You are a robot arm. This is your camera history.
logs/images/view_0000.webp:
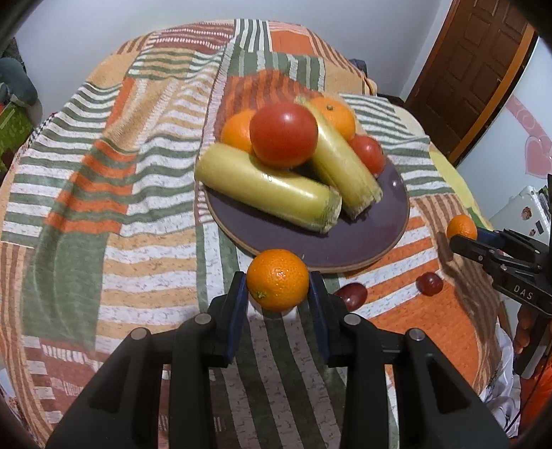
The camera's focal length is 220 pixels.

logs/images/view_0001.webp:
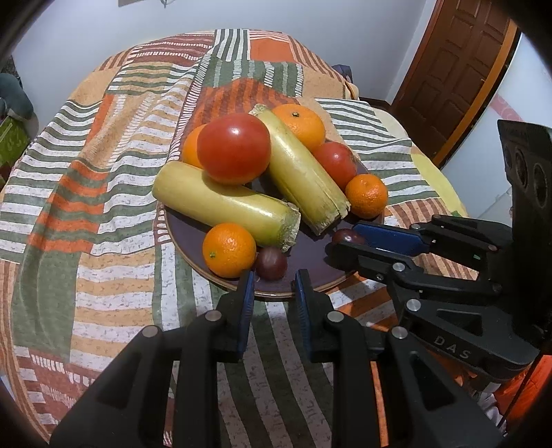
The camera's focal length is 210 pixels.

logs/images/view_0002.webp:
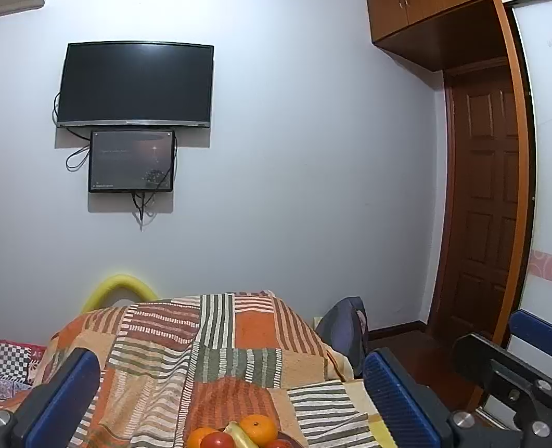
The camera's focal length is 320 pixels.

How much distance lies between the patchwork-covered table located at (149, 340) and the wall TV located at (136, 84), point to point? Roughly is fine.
117 centimeters

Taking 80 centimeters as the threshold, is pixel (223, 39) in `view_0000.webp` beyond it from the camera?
no

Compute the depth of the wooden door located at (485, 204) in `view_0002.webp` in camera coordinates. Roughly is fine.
182 centimeters

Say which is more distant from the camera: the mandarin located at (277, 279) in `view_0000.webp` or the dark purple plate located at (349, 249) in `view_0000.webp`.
the dark purple plate

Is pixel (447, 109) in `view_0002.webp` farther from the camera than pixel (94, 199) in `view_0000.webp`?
yes

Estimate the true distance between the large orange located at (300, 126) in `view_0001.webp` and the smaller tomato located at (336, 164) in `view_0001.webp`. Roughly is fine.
5 centimeters

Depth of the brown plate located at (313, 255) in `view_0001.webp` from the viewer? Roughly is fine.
16 centimeters

